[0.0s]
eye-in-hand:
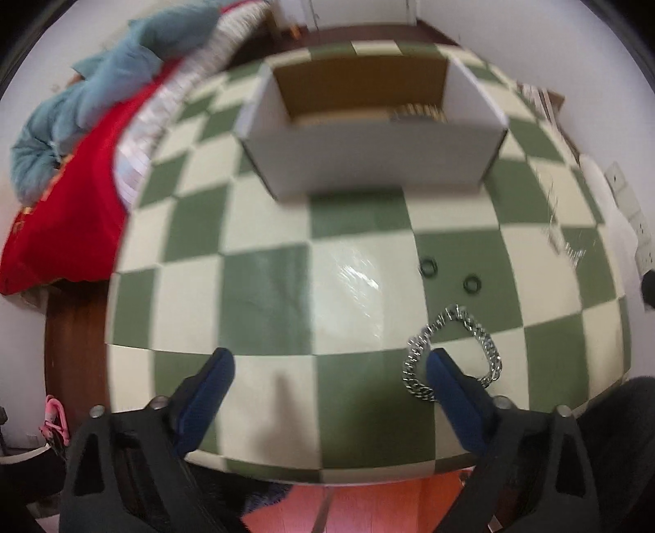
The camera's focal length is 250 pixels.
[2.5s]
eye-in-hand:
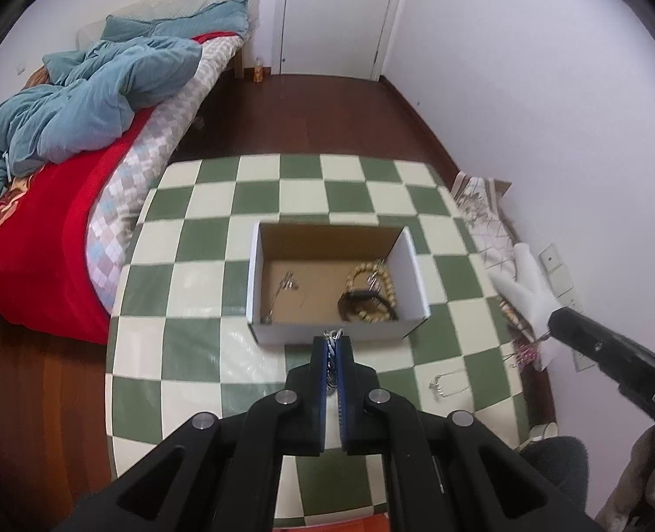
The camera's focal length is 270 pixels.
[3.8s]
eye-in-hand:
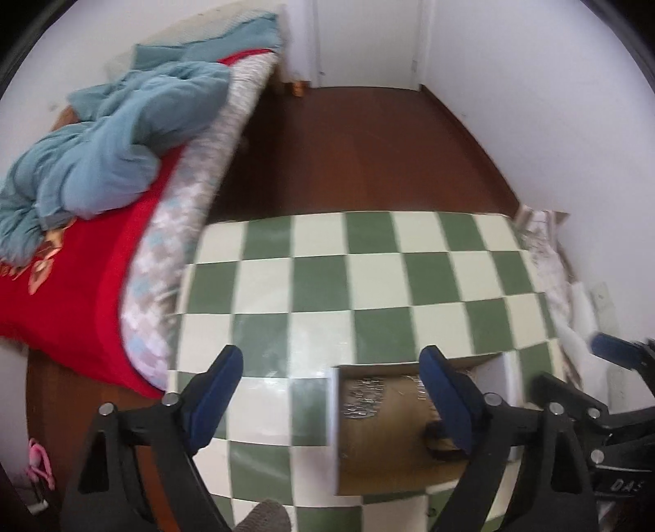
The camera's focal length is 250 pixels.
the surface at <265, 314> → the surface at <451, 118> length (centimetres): 183.6
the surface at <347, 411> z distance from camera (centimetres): 24.8
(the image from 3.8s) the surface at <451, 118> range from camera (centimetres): 135.9
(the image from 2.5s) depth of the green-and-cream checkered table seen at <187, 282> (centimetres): 31.9
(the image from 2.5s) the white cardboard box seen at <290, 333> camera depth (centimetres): 26.1
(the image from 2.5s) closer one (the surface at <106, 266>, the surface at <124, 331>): surface at <124, 331>
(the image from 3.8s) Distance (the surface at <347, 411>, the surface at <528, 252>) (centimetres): 39.5
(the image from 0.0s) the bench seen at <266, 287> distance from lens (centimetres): 17.5
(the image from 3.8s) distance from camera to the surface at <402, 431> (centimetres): 23.5
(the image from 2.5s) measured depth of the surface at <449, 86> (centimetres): 113.8
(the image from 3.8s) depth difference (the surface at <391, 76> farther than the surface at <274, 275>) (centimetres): 123.7
